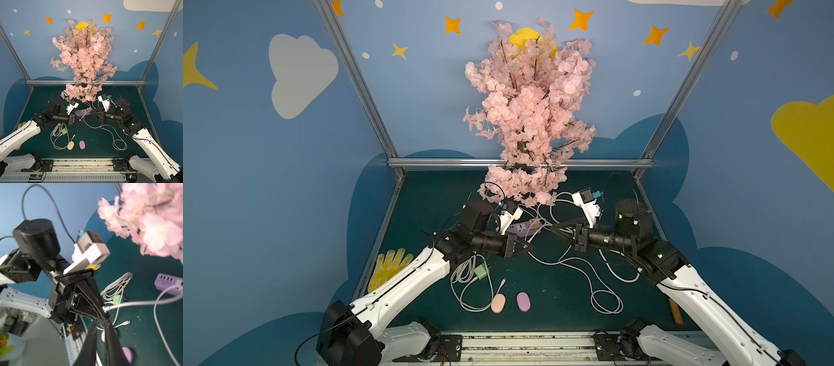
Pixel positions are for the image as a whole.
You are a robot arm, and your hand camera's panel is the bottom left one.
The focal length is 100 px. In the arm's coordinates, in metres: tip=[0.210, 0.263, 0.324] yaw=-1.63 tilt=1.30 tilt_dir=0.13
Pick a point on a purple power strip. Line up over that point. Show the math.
Purple power strip: pixel (164, 284)
Spot straight below the gripper: (168, 361)
Offset right in the picture ≈ 0.074 m (as if seen from straight overhead; perspective puts the point's pixel left of the landing spot)
Offset up in the picture ≈ 0.187 m
Picture right, in the arm's axes = (cos(yaw), sin(yaw)) = (cos(-1.63), sin(-1.63)) = (-0.059, -0.998)
Picture up, in the arm's axes = (-sin(yaw), cos(yaw)) = (0.998, -0.059)
Move = offset right × picture right + offset up × picture up = 0.074 × (-0.059, -0.998) + 0.187 × (0.998, -0.059) = (0.182, -0.085) m
Target = tip + move = (0.210, 0.263) + (0.182, -0.085) = (0.392, 0.178) m
Distance to move = √(0.182² + (-0.085)²) = 0.201 m
Lined up before the move (within 0.02 m)? 0.201 ≥ 0.02, so no
